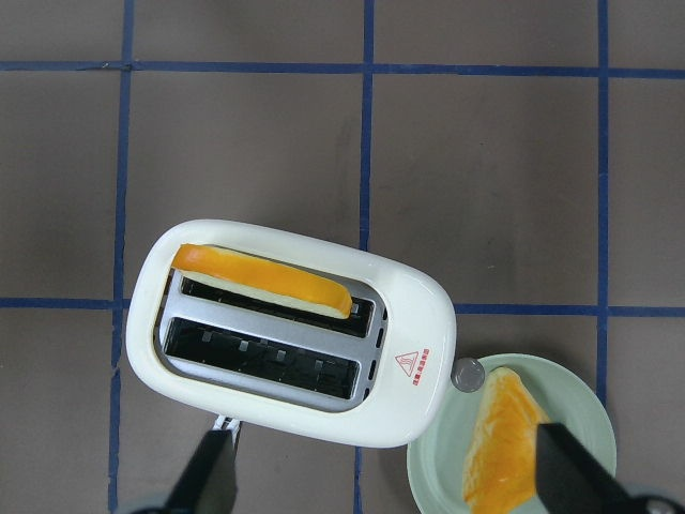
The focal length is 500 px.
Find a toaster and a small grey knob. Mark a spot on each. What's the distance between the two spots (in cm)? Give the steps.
Toaster: at (362, 379), depth ≈ 33.2 cm
Small grey knob: at (467, 377), depth ≈ 35.0 cm
Offset in the image plane ≈ 7.4 cm
Depth offset = 35.0 - 33.2 = 1.8 cm
Distance = √(offset in the image plane² + depth offset²) = √(7.4² + 1.8²) = 7.6 cm
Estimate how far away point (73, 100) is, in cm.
50.0
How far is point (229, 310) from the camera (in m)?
0.338
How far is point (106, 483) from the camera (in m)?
0.496
